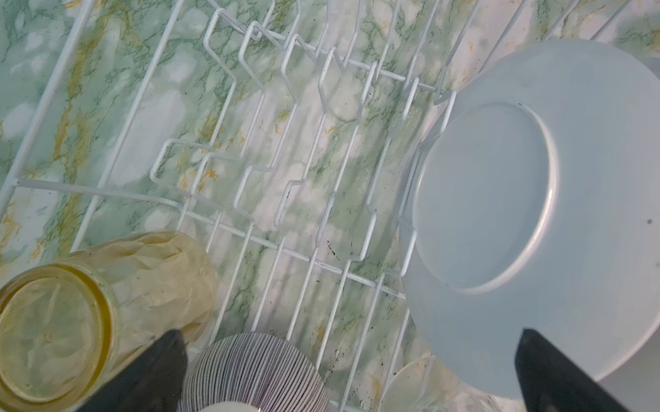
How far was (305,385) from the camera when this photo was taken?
0.775ft

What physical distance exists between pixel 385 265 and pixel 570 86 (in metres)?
0.177

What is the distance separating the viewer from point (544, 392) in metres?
0.086

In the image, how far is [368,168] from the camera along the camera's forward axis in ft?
0.913

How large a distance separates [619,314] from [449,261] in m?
0.074

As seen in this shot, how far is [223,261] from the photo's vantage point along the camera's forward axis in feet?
0.936

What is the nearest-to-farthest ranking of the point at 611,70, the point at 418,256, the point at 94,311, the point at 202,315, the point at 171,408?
the point at 171,408 → the point at 611,70 → the point at 94,311 → the point at 418,256 → the point at 202,315

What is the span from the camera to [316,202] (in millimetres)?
281

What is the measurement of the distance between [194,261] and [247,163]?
0.083 m

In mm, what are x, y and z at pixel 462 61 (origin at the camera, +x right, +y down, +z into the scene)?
(115, -117, 272)

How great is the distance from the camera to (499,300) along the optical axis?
0.158 metres

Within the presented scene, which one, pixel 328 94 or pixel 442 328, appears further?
pixel 328 94

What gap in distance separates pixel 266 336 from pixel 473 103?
0.650ft

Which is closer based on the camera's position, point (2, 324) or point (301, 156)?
point (2, 324)

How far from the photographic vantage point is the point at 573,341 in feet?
0.432

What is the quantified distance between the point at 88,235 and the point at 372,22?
28.8 cm

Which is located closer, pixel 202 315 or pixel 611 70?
pixel 611 70

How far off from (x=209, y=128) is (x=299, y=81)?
0.084 meters

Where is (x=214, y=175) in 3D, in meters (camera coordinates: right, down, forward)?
(-0.094, -0.026, 0.285)

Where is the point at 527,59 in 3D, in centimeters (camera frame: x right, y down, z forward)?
(10.6, -7.4, 16.7)

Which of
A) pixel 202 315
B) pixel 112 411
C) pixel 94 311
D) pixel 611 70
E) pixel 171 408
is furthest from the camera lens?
pixel 202 315

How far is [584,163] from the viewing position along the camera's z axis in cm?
13.1

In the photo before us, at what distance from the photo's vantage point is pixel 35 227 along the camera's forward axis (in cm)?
29.4
